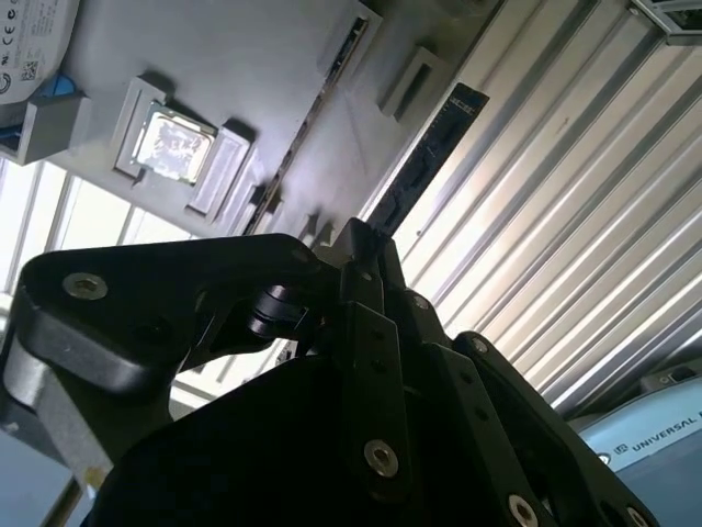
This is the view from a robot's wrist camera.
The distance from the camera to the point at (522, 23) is 21.7 centimeters.
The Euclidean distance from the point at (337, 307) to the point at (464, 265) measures 19.8 centimeters.
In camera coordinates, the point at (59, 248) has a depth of 28.0 centimeters.
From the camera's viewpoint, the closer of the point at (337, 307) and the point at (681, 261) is the point at (337, 307).
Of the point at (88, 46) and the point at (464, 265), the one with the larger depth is the point at (464, 265).
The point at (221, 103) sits 22.9 centimeters from the camera.
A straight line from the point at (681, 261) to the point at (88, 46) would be 37.2 centimeters long.
